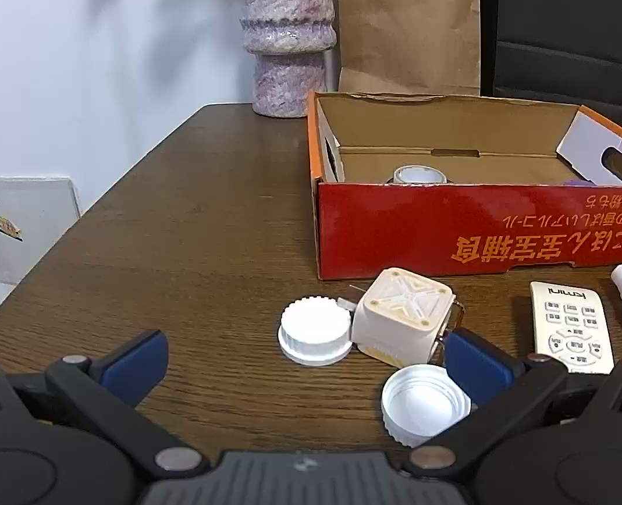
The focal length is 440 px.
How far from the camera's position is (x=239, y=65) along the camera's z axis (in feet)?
2.184

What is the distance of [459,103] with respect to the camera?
439 mm

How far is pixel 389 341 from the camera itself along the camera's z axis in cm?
21.4

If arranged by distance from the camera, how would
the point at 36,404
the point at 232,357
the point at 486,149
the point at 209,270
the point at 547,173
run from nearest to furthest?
the point at 36,404
the point at 232,357
the point at 209,270
the point at 547,173
the point at 486,149

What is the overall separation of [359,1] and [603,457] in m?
0.630

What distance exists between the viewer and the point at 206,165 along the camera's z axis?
1.504 feet

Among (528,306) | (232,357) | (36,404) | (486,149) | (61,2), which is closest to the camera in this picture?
(36,404)

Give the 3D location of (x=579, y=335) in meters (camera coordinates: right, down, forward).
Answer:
(0.147, 0.048, 0.203)

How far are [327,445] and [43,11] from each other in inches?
34.57

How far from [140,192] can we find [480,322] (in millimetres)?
331

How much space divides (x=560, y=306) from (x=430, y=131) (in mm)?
291

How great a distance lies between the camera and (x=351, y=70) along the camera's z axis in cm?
60.1

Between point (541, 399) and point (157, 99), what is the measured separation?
77.7 centimetres

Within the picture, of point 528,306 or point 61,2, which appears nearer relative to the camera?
point 528,306

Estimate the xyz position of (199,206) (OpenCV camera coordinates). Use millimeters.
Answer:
(-100, -41, 379)

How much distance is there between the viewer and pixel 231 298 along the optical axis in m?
0.274

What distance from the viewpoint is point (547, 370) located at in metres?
0.088

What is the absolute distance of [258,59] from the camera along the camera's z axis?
56.6cm

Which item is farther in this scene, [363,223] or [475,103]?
[475,103]

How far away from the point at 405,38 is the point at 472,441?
1.955ft

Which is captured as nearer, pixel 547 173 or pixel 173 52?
pixel 547 173

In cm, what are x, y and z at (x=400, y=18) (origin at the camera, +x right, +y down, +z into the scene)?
(12.7, -32.7, 53.7)

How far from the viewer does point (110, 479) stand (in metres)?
0.052
